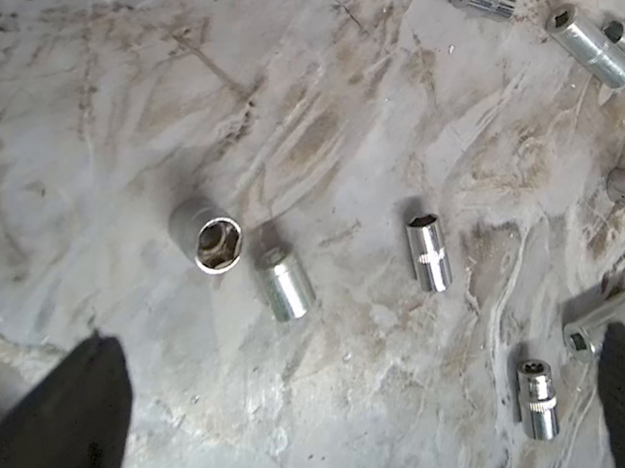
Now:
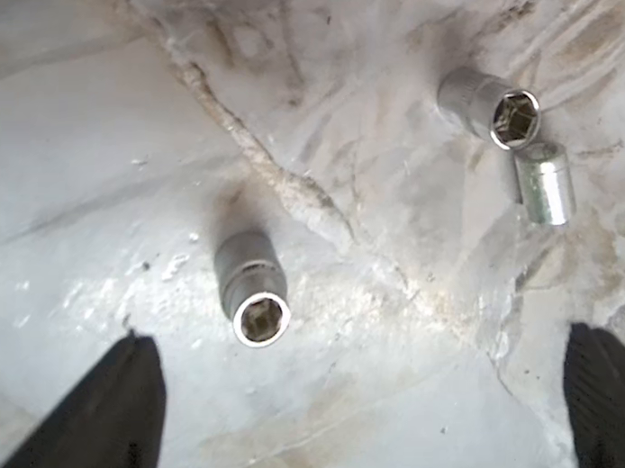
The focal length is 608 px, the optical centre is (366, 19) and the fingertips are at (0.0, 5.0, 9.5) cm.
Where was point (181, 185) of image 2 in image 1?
out of view
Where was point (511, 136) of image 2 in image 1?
[224, 259]
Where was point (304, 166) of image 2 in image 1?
[41, 335]
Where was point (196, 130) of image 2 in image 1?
out of view
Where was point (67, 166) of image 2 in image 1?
out of view
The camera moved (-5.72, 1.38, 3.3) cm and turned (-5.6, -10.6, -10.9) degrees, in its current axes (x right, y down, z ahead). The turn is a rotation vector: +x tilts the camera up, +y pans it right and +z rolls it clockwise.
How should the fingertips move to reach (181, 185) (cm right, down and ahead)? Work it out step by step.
Match in image 1: out of view, so can't triangulate
Depth by eye ≈ 15.9 cm
Right of the camera ≈ -4.8 cm
Down from the camera ≈ 4.1 cm
From the fingertips = (right, down, depth) - fingertips = (-4.8, 4.1, 15.9) - (0.0, 5.0, 9.5) = (-4.8, -0.9, 6.4) cm
Is that point where the fingertips would close? no
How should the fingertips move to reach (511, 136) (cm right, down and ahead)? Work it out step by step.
Match in image 1: (224, 259)
Lens distortion: small
With the camera's turn undone = (224, 259) rotated by (5.6, 10.6, 10.9) degrees = (306, 168)
Disparity in x = 306 - 511 = -205 px
Pixels from centre = 306 - 366 = -60 px
Depth = (focal length * move right - pixels from centre * move ahead) / disparity = (608 * (-5.72) - (-60) * 3.3) / (-205) = (-3477.76 - (-198)) / (-205) = -3279.76 / (-205) = 16.0 cm
Right of the camera ≈ 3.8 cm
Down from the camera ≈ 2.9 cm
From the fingertips = (right, down, depth) - fingertips = (3.8, 2.9, 16.0) - (0.0, 5.0, 9.5) = (3.8, -2.1, 6.5) cm
Is that point where the fingertips would close? no
